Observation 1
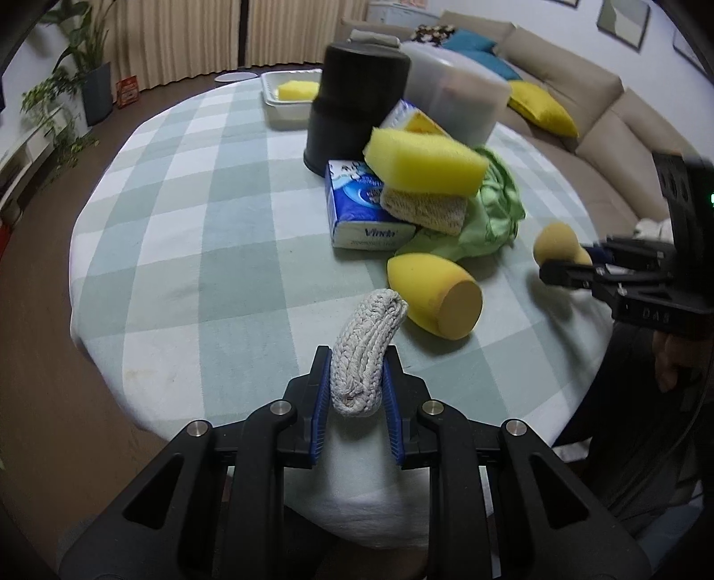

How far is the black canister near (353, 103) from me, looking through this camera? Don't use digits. seventeen centimetres
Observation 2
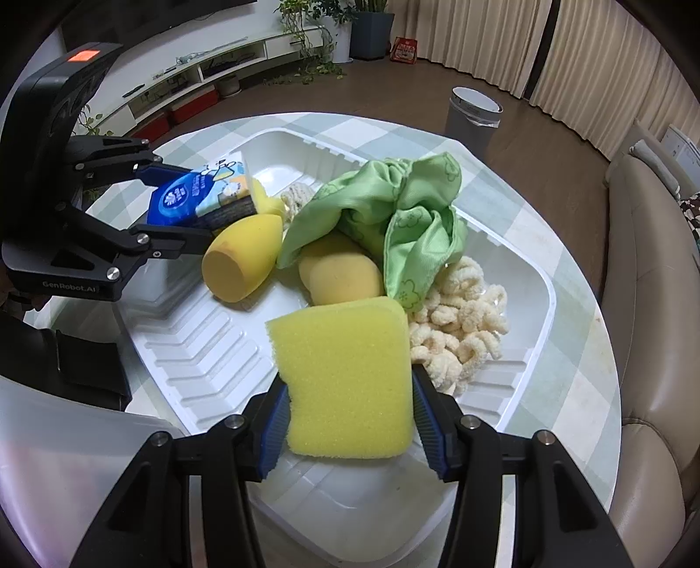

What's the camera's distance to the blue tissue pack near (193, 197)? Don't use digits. thirteen centimetres
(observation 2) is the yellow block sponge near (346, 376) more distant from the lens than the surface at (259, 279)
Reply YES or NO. NO
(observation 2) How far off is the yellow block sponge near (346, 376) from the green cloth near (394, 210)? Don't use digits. seven centimetres
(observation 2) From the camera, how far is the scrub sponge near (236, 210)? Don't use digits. fourteen centimetres
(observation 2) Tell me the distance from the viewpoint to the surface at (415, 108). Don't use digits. one hundred sixteen centimetres
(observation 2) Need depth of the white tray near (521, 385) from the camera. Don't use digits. eleven centimetres
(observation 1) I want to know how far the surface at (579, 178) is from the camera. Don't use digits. sixty-one centimetres
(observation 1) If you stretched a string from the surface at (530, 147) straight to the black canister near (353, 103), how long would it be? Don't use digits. forty-two centimetres
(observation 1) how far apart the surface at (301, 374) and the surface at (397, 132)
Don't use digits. fifteen centimetres
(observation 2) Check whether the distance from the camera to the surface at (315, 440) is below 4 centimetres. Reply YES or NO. NO
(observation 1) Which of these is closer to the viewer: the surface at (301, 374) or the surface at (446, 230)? the surface at (301, 374)
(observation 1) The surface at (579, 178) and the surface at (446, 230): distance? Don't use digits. eighty-six centimetres
